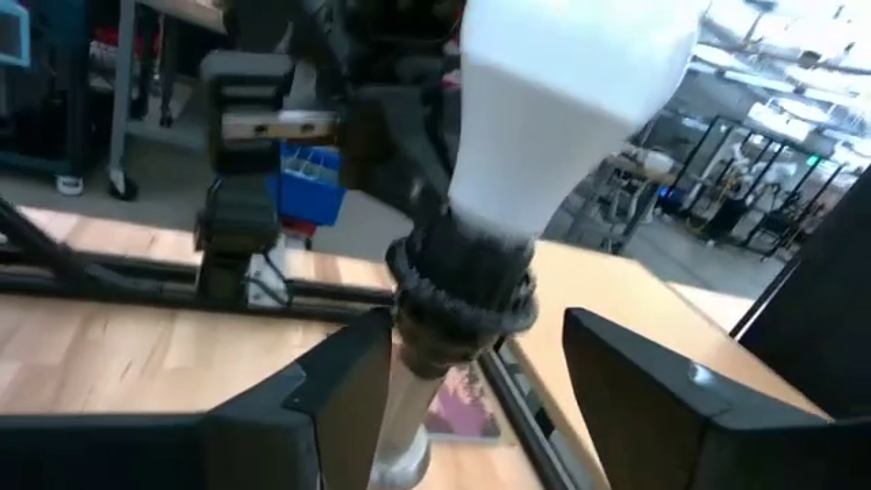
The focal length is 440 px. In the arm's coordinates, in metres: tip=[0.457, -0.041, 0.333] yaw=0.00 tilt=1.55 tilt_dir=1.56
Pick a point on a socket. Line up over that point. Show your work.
Socket: at (459, 293)
Where the gripper would land: below the picture
Gap right in the picture: about -0.002 m
Gap up in the picture: about 0.026 m
Picture right, in the arm's axes = (cos(yaw), sin(yaw)) = (cos(0.00), sin(0.00)) = (1.000, 0.000)
Picture up, in the arm's axes = (-sin(yaw), cos(yaw)) = (0.000, 1.000)
Move = gap right * picture right + gap up * picture up = -0.002 * (1.000, 0.000) + 0.026 * (0.000, 1.000) = (-0.002, 0.026) m
Goal = tip + move = (0.457, -0.041) + (-0.002, 0.026) = (0.455, -0.015) m
Distance to move = sqrt((-0.002)^2 + 0.026^2) = 0.026 m
Lined up to begin with (within 0.02 m)? 0.026 >= 0.02, so no
